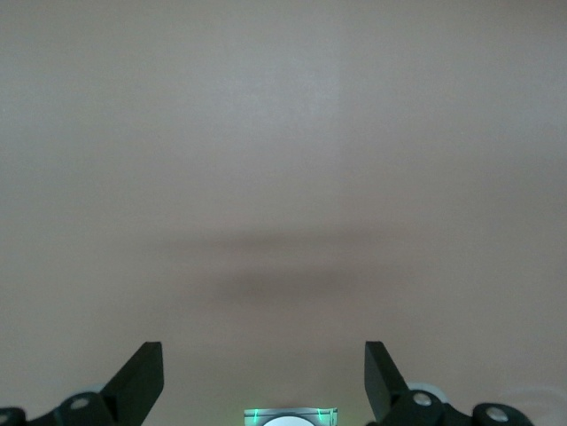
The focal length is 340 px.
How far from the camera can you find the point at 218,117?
0.556m

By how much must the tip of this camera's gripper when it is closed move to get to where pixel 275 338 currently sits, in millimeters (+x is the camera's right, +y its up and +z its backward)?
(-10, -162, -469)

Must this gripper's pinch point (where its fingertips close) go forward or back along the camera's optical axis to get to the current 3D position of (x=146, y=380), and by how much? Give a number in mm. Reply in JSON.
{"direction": "back", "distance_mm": 30}

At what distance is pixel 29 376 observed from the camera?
63.9 centimetres

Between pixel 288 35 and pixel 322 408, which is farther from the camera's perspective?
pixel 322 408

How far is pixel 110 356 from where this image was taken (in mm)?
634

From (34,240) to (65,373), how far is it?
0.849 feet

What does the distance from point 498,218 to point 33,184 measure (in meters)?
0.796

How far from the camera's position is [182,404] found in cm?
65.1

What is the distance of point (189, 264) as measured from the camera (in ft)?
1.980

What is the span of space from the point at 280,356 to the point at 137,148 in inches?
17.54

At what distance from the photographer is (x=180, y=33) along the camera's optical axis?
1.733 ft

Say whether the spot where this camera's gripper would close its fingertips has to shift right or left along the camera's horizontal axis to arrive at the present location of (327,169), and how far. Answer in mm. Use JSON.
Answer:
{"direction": "right", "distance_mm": 78}

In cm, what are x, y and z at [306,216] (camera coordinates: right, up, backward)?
(3.5, 0.0, -58.8)

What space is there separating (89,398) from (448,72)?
615 mm

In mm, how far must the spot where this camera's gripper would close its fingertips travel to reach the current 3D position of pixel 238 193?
433

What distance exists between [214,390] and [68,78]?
0.596 metres

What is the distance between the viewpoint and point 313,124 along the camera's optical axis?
0.553 meters

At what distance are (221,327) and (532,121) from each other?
636 millimetres

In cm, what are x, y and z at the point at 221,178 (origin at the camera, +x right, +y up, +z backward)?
(-10.8, 6.4, -57.7)

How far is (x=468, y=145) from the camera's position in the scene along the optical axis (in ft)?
1.851

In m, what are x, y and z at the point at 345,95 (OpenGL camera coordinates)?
(0.094, 0.194, -0.547)

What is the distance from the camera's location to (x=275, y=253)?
23.71 inches
